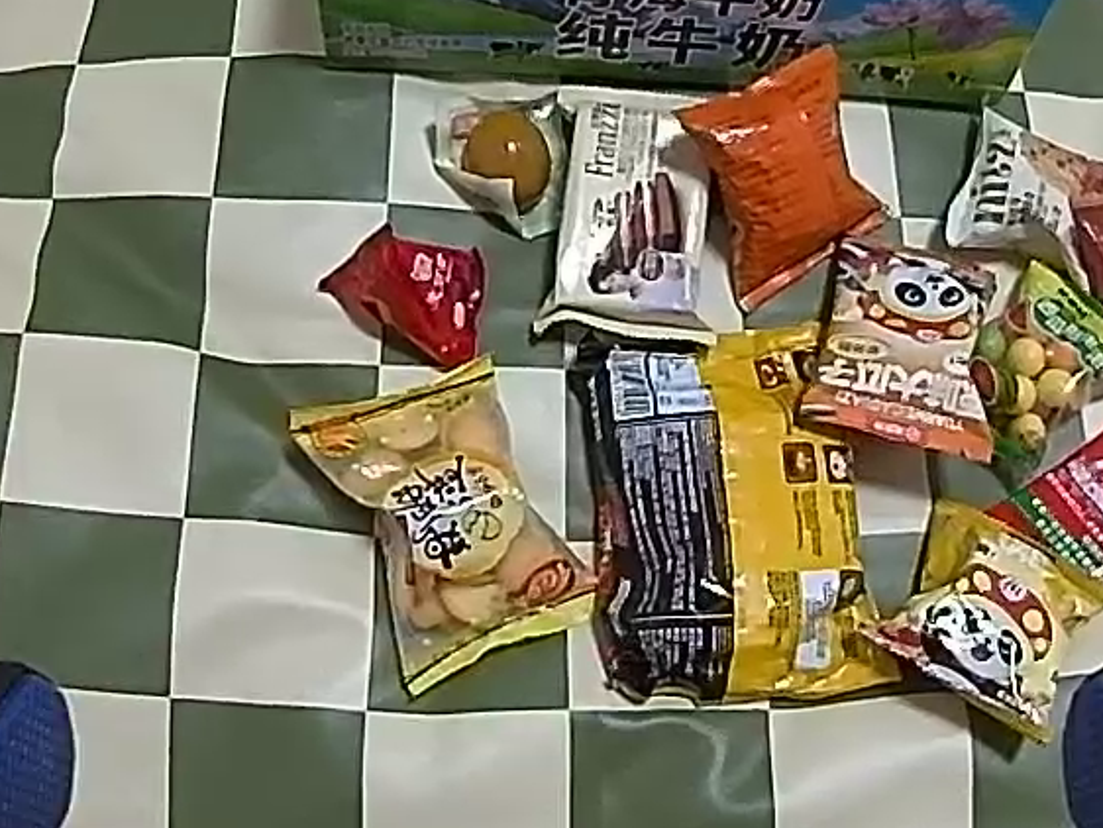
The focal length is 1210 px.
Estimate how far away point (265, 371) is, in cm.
44.8
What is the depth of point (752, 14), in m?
0.48
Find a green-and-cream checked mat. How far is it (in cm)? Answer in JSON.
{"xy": [87, 238], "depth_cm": 46.3}
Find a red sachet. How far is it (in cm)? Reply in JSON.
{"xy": [411, 291], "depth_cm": 46.1}
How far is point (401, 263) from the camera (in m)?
0.46
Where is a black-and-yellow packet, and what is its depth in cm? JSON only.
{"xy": [725, 530], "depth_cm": 42.1}
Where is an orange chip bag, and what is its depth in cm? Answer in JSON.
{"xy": [784, 175], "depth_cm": 46.7}
